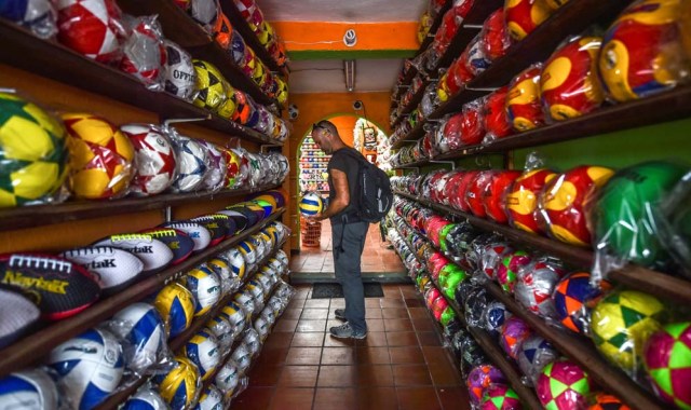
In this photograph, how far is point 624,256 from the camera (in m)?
1.16

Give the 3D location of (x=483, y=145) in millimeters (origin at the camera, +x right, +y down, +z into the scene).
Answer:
(797, -347, 2404)

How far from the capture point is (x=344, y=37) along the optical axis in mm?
5211

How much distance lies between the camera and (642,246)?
1.12 m

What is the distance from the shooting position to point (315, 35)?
17.1ft

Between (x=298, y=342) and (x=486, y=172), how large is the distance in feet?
7.93

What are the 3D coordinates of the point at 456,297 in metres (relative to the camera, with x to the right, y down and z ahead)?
(0.80, 0.67, 3.02)

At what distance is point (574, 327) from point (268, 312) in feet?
9.27

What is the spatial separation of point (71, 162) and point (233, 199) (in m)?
2.79

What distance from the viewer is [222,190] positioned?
110 inches

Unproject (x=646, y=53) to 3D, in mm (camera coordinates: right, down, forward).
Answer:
(783, -395, 1081)

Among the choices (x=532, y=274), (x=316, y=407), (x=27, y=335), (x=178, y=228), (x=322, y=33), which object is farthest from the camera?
(x=322, y=33)

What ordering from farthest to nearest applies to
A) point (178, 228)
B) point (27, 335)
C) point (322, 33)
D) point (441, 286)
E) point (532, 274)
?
point (322, 33) → point (441, 286) → point (178, 228) → point (532, 274) → point (27, 335)

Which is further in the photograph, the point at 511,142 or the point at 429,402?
the point at 429,402

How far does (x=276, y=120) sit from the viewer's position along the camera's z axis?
4.50 meters

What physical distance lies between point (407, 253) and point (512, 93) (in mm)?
3911

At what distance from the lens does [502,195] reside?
206 centimetres

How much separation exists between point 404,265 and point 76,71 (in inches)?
212

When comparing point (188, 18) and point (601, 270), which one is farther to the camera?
point (188, 18)

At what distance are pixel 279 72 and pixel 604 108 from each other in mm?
4200

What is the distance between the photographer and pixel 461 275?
3.21 m

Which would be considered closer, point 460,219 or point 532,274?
point 532,274

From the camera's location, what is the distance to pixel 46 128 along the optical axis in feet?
3.59
